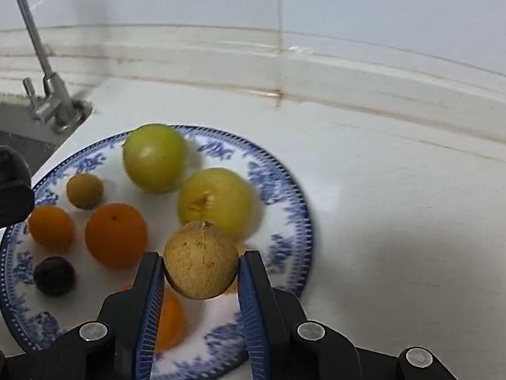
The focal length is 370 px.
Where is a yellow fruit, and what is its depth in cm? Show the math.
Location: (216, 195)
Edges: (181, 188), (253, 212)
Apparent size = sqrt((253 - 181)**2 + (212 - 188)**2) = 76 px
Real size ~ 4.5 cm
Distance = focal length * real size / apparent size = 370 * 4.5 / 76 = 21.9 cm
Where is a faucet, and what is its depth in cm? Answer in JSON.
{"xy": [54, 104], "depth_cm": 36.1}
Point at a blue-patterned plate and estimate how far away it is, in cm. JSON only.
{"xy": [212, 348], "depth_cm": 17.5}
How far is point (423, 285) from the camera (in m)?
0.190
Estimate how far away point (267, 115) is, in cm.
33.2
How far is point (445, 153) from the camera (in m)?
0.267
